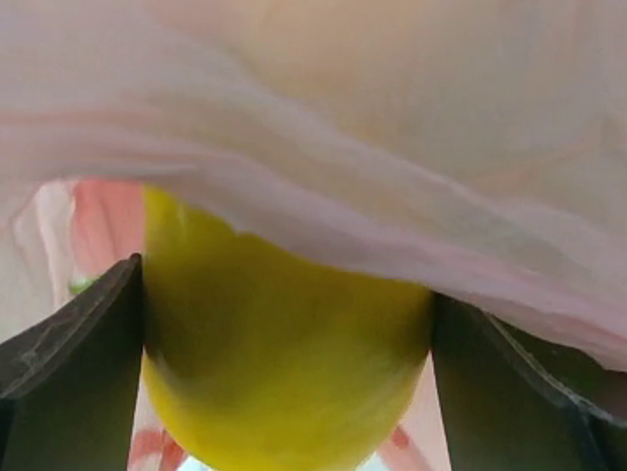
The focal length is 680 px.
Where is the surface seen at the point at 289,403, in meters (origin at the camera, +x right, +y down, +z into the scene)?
(-0.004, 0.031, 0.127)

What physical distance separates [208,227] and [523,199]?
0.131 meters

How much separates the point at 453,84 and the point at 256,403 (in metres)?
0.141

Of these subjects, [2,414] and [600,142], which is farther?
[600,142]

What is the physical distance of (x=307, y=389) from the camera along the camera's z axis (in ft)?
0.416

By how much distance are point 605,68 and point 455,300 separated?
5.81 inches

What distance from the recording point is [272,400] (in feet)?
0.415

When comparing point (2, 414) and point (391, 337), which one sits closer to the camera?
point (2, 414)

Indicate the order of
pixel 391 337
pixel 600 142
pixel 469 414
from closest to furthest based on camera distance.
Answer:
pixel 469 414
pixel 391 337
pixel 600 142

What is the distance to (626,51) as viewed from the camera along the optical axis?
23.0 centimetres

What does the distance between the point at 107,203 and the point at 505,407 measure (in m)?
0.241

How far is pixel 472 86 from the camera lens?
22.9cm

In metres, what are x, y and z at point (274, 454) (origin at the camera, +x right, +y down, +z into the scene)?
(-0.008, 0.041, 0.132)

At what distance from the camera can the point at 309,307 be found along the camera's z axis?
4.88 inches

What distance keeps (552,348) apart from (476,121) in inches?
5.61

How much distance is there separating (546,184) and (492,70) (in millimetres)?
43

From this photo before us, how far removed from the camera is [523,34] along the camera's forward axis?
0.232 m

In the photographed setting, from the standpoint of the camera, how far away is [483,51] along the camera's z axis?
0.231 metres

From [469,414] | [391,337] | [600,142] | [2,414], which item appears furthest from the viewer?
[600,142]

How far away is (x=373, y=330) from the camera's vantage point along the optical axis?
129 millimetres

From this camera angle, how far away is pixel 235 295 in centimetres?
12.4

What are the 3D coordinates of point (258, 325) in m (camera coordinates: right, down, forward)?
(-0.010, 0.016, 0.124)
